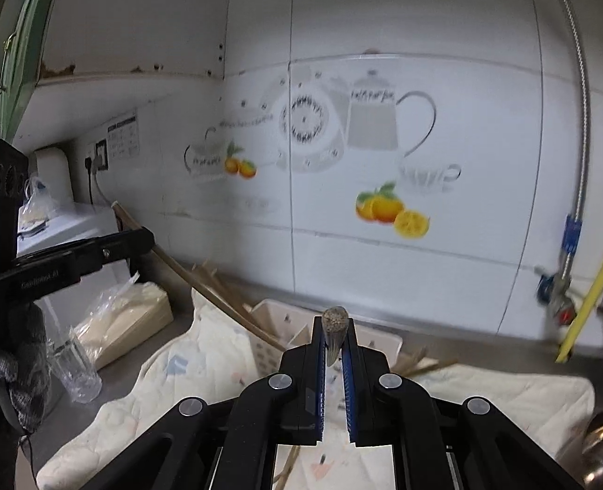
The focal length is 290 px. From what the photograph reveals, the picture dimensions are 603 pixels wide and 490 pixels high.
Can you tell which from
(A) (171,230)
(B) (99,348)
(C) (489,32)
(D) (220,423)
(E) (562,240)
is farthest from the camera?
(A) (171,230)

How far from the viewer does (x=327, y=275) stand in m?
0.44

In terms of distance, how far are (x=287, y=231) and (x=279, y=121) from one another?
16.7 cm

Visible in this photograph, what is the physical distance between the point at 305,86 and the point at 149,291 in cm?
52.2

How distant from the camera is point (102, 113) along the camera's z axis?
46.5 cm

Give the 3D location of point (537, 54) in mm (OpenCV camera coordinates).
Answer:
(265, -230, 191)

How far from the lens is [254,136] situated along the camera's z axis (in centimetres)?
41.0

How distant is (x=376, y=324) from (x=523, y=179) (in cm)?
28.3

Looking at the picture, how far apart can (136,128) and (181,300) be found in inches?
16.18

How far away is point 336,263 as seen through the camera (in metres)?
0.42

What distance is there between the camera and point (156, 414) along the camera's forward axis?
348mm

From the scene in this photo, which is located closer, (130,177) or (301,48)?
(301,48)

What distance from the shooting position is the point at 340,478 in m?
0.26

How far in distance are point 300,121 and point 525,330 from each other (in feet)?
1.44

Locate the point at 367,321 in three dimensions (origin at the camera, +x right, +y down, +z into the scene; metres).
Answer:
(0.096, 0.111, 0.402)

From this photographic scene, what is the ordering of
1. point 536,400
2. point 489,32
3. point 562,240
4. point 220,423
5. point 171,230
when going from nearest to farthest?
point 220,423 → point 489,32 → point 562,240 → point 536,400 → point 171,230

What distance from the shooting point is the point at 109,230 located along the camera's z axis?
545 mm

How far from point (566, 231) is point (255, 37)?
49.9 centimetres

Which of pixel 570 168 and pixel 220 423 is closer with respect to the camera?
pixel 220 423

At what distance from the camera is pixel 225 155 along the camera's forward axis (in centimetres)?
44.9

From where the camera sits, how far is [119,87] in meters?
0.29

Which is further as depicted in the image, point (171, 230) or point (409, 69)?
point (171, 230)

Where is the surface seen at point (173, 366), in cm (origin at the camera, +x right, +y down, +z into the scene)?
(-23.1, 21.1, 43.9)
